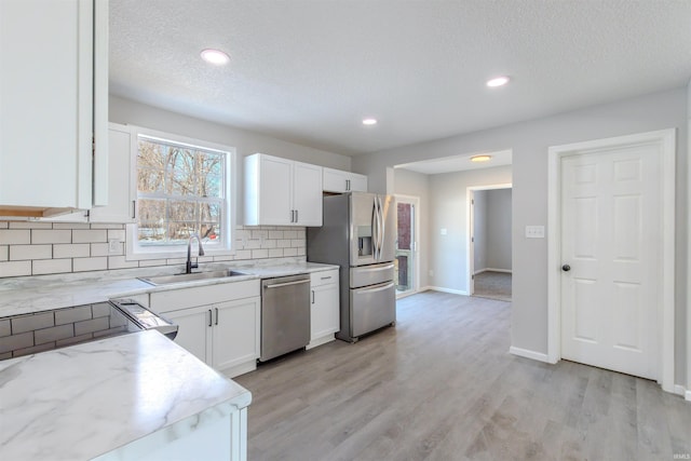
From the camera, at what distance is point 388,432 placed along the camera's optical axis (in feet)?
6.81

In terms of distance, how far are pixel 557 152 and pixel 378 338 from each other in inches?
106

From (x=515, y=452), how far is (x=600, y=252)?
2.08 m

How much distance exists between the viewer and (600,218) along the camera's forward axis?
2.99 metres

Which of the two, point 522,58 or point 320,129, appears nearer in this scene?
point 522,58

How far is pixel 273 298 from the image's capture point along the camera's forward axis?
308 centimetres

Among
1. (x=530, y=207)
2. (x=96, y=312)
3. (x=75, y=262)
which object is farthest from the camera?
(x=530, y=207)

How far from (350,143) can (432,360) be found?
268 centimetres

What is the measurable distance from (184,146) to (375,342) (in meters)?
2.90

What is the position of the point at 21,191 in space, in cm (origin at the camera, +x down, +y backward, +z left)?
(-7, -57, 57)

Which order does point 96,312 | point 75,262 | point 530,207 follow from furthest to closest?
point 530,207 > point 75,262 > point 96,312

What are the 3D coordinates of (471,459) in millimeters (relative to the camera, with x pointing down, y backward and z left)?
(1300, -1841, -715)

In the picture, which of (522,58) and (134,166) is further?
(134,166)

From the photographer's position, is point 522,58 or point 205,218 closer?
point 522,58

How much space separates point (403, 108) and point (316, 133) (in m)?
1.14

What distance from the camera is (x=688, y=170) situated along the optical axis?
97.2 inches

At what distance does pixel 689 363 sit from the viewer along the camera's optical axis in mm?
2410

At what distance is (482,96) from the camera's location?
2689 millimetres

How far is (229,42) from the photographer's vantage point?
192 cm

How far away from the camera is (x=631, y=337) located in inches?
112

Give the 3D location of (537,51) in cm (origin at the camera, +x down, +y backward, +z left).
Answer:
(-112, -203, -120)

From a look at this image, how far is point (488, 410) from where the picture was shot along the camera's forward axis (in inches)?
90.9

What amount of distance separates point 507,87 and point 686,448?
2.59 m
